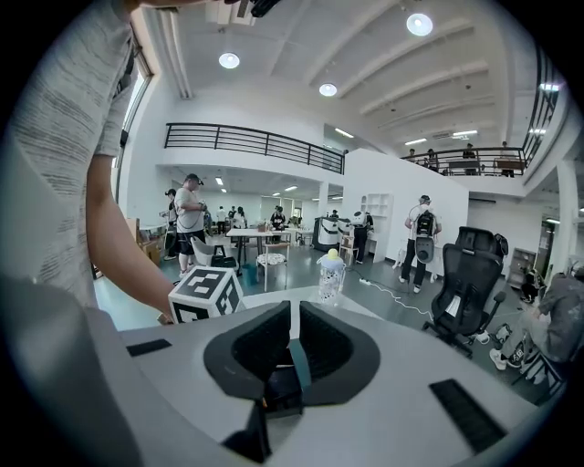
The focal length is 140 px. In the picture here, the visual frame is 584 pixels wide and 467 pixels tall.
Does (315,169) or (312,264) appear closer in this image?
(312,264)

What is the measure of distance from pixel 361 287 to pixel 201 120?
583.4 centimetres

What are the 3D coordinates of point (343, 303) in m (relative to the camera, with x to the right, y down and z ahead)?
(0.207, 0.298, 0.547)

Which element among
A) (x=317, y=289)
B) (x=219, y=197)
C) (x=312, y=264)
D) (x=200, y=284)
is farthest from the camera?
(x=219, y=197)

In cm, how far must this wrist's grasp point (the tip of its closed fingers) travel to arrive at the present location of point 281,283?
211.9

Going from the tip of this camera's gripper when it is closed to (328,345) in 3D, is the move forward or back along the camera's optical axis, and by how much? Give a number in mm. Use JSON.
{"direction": "back", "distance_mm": 29}

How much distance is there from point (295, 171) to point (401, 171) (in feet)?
10.190

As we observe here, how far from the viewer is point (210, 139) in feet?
10.210

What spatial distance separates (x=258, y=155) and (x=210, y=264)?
3.552 m

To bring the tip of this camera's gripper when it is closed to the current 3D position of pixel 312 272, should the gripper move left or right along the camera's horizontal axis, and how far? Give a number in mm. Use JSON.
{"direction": "right", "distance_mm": 327}

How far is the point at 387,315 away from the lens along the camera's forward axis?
1437 millimetres

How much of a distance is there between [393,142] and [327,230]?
633.3 centimetres

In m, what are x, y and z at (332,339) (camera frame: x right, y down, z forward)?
(0.023, 0.067, 0.074)

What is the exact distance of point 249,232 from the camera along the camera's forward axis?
2228 mm

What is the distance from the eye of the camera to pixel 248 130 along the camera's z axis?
3423 millimetres

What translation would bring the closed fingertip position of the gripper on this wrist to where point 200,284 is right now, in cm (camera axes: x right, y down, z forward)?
(-11.1, 0.8, 3.9)

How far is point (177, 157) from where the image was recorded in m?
2.828

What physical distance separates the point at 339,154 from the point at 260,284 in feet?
17.392

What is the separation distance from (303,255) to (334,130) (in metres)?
5.059

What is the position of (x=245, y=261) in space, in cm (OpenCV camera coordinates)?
(-100.0, 53.0, 263.8)

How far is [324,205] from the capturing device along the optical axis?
188.93 inches

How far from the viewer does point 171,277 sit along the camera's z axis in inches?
67.64

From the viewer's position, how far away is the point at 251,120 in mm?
3415

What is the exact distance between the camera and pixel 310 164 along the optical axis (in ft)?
14.334

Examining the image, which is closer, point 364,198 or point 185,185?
point 185,185

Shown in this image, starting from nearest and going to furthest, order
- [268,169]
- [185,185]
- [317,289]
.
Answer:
1. [317,289]
2. [185,185]
3. [268,169]

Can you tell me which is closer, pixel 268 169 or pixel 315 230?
pixel 268 169
